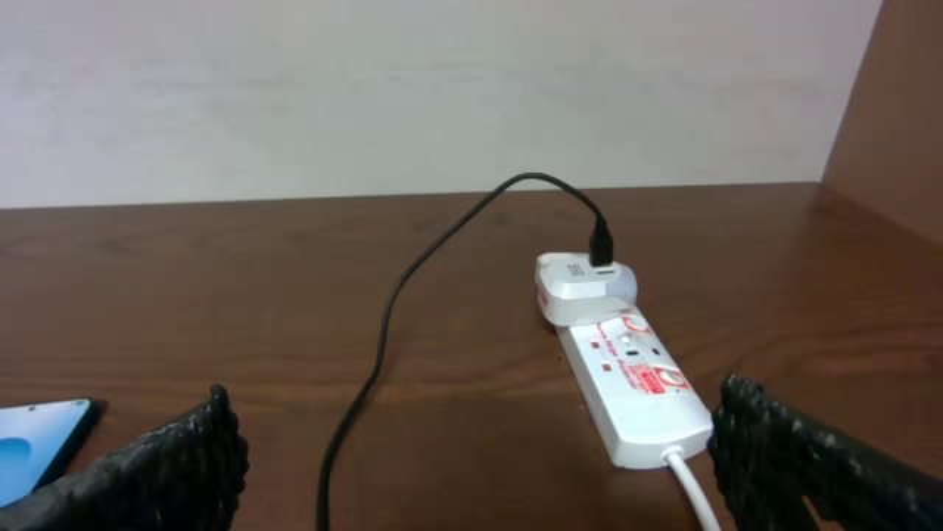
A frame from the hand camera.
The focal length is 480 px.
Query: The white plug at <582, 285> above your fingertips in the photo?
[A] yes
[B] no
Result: [A] yes
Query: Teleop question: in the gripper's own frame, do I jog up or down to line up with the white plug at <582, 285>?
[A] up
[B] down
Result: [B] down
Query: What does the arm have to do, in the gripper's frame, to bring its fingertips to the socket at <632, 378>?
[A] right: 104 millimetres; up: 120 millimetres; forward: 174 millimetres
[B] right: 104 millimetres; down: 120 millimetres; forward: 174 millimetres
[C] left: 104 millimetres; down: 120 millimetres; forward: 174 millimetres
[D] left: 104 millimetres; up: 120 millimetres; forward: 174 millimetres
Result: [B] right: 104 millimetres; down: 120 millimetres; forward: 174 millimetres
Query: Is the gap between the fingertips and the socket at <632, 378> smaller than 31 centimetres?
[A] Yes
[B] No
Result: [A] Yes
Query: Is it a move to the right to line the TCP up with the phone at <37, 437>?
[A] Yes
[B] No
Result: [B] No
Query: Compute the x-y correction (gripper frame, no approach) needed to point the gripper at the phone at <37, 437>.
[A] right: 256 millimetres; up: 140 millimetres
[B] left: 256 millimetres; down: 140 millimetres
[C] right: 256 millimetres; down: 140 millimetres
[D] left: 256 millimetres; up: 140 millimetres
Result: [B] left: 256 millimetres; down: 140 millimetres
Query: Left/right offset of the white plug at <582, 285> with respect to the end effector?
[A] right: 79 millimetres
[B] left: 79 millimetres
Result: [A] right: 79 millimetres
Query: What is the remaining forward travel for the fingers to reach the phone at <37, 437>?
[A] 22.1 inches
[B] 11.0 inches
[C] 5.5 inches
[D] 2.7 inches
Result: [C] 5.5 inches
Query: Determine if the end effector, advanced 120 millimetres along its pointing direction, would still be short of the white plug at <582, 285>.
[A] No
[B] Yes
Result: [B] Yes
